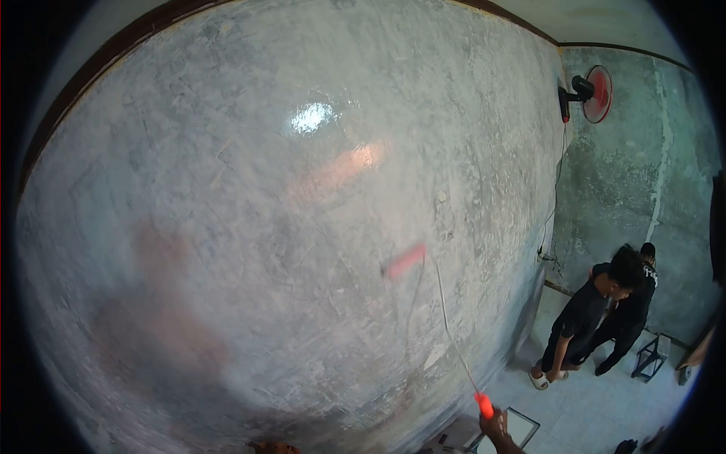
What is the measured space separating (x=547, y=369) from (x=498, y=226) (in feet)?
3.923

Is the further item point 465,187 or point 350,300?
point 465,187

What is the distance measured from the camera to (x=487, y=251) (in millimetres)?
708

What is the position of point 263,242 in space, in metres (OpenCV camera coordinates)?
(-0.166, 0.021, 0.327)

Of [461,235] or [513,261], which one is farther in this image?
[513,261]

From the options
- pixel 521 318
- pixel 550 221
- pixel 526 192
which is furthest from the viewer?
pixel 521 318

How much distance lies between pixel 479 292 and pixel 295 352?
2.138 ft

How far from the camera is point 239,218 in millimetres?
298

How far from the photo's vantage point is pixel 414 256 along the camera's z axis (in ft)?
1.670

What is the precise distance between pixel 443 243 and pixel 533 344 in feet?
8.346

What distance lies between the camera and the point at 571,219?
1.670 meters

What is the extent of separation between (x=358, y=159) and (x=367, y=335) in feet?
1.264

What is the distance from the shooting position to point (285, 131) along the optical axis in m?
0.301

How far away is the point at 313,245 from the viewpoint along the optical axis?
1.230 ft

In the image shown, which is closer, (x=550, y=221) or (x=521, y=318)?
(x=550, y=221)

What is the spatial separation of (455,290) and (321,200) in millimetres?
501

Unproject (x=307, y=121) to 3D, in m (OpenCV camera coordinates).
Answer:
(-0.097, -0.159, 0.312)

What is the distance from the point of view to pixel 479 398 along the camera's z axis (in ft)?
1.427

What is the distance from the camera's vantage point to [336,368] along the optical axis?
478 mm

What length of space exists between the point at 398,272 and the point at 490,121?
0.495 metres

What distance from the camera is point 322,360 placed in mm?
450

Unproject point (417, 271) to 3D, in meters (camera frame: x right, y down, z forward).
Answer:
(0.103, 0.100, 0.528)

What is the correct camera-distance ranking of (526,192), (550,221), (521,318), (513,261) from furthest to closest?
1. (521,318)
2. (550,221)
3. (513,261)
4. (526,192)
